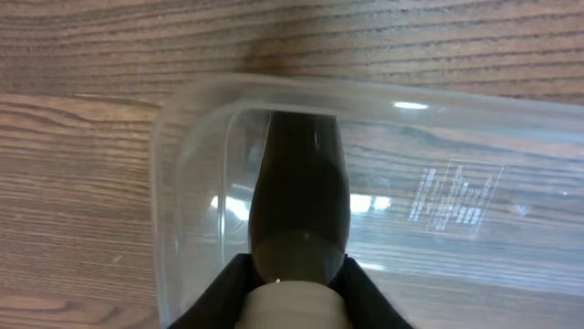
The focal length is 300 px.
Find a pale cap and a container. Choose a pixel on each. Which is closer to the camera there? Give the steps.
Pale cap: at (292, 309), depth ≈ 6.4 cm
Container: at (166, 184), depth ≈ 18.3 cm
Comparison: 6.4 < 18.3
Closer: pale cap
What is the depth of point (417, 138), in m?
0.16
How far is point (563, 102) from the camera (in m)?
0.15
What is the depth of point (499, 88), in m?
0.15
